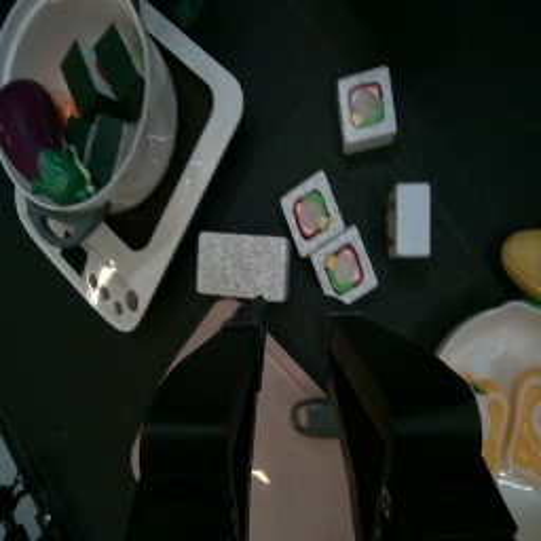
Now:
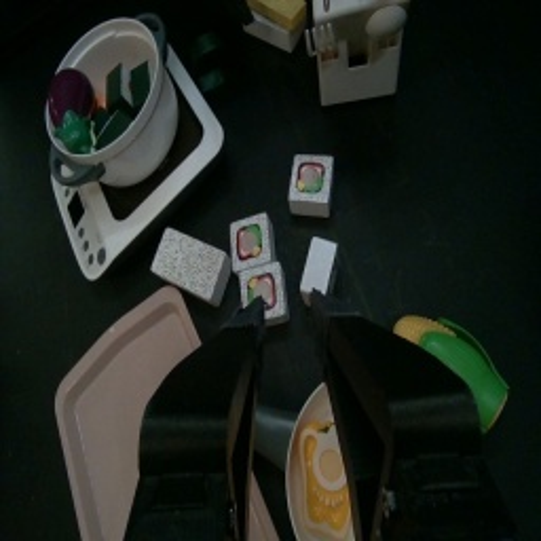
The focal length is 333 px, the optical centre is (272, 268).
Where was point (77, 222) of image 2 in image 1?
[82, 270]
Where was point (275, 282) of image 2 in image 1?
[357, 251]
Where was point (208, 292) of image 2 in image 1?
[278, 293]
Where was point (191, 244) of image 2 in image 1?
[238, 243]
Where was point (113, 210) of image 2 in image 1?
[127, 240]
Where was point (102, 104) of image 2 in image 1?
[71, 111]
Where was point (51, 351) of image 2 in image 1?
[106, 420]
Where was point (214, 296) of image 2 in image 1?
[285, 293]
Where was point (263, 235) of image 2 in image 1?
[327, 201]
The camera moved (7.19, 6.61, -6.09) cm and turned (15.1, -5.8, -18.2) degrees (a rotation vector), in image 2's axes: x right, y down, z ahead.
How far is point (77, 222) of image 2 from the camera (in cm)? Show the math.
Match in image 1: (82, 270)
Lens distortion: small, but non-square pixels can throw off triangulation
Estimated depth ≈ 35.0 cm
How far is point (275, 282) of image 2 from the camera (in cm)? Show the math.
Match in image 1: (357, 251)
Lens distortion: small
Without the rotation = (357, 251) rotated by (-15.1, 5.8, 18.2) degrees = (384, 375)
Disparity in x = 384 - 275 = 109 px
Pixels from centre = 384 - 272 = 112 px
Depth = (focal length · move right - pixels from centre · move ahead) / disparity = (333 · 7.19 - 112 · (-6.09)) / 109 = (2394.27 - (-682.08)) / 109 = 3076.35 / 109 = 28.2 cm
